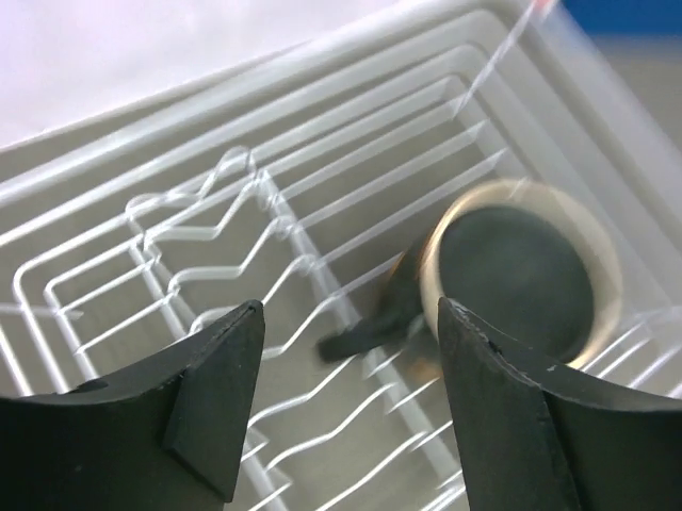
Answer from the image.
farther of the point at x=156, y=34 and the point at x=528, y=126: point at x=528, y=126
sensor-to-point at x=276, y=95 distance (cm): 36
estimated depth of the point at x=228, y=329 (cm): 11
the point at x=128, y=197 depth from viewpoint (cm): 32
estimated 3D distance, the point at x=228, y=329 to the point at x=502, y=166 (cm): 32
